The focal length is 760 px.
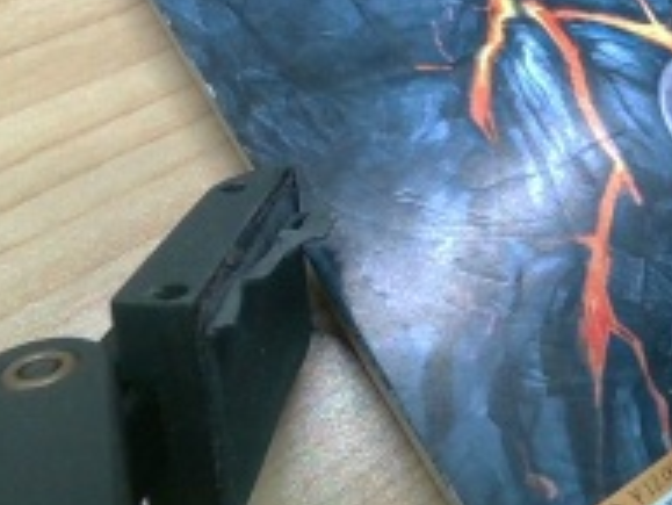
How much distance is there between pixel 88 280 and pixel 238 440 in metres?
0.046

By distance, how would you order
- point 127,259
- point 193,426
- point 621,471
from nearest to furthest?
point 193,426 < point 621,471 < point 127,259

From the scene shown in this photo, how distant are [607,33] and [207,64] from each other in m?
0.065

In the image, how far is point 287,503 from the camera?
97 millimetres

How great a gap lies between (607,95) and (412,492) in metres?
0.068

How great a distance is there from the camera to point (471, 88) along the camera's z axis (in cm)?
11.5

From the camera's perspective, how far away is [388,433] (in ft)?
0.331

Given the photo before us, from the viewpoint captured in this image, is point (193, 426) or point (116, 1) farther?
point (116, 1)

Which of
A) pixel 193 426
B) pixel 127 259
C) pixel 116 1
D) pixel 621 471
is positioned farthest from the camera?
pixel 116 1

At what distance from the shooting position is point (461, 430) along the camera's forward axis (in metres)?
0.094

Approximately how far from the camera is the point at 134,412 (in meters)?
0.069

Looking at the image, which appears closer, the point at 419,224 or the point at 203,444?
the point at 203,444

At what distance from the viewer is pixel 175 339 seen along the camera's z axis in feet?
0.222

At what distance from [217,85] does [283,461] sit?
2.22 inches

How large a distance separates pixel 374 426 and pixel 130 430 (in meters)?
0.040

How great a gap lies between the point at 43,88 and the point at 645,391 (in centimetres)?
10.0

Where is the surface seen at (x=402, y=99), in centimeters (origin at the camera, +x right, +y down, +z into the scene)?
(1.0, -2.3, 11.4)

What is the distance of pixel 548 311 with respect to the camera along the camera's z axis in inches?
3.90

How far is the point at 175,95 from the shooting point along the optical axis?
126 millimetres

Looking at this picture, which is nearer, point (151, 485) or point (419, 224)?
point (151, 485)

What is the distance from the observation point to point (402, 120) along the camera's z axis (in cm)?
11.3

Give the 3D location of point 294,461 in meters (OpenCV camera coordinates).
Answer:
(-0.005, 0.027, 0.099)

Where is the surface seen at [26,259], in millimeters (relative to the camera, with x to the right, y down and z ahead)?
(-41, 1, 112)
